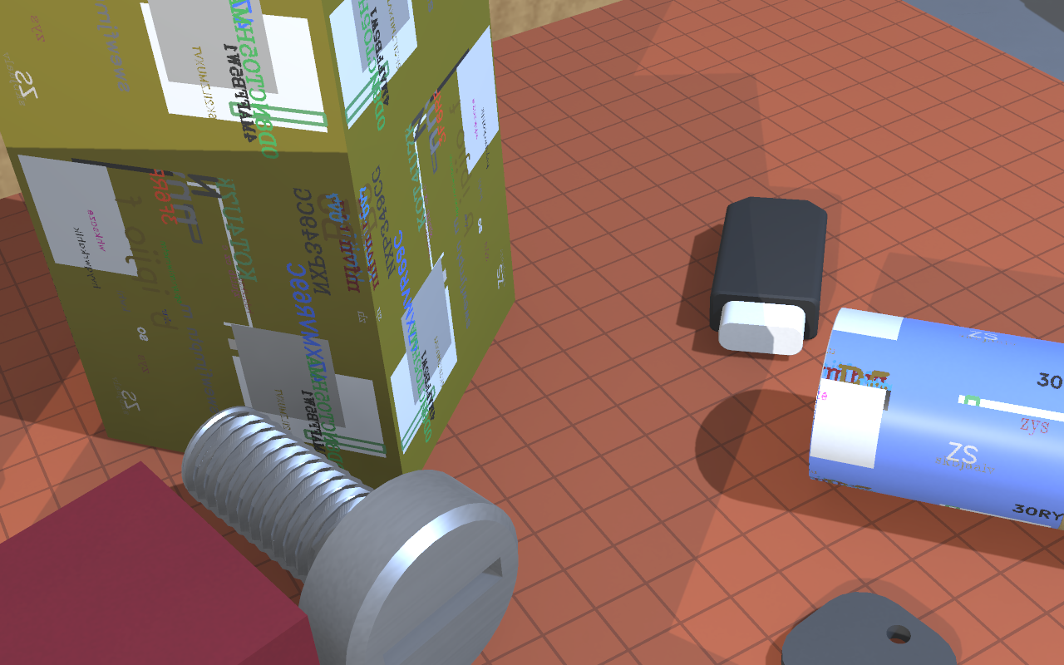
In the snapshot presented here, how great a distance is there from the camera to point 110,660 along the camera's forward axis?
18.3cm

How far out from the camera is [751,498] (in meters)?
0.260

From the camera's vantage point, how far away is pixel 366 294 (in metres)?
0.234

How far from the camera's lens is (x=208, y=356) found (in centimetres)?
25.8

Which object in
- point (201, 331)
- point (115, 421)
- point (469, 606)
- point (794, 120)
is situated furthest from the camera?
point (794, 120)

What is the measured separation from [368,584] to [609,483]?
0.241 feet

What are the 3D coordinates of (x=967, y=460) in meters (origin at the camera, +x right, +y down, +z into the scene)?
(0.075, 0.022, 0.235)

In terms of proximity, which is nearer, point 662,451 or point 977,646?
point 977,646

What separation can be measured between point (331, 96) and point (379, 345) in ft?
0.163

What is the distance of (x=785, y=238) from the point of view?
30.6 centimetres

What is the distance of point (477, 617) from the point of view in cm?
22.6

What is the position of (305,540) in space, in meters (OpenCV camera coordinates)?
(-0.037, 0.034, 0.225)

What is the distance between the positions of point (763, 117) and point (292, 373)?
17.2cm

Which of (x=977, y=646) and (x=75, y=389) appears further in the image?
(x=75, y=389)

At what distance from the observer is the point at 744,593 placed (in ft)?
0.794

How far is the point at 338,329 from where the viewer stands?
0.793ft

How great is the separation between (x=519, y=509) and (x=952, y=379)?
0.274 ft
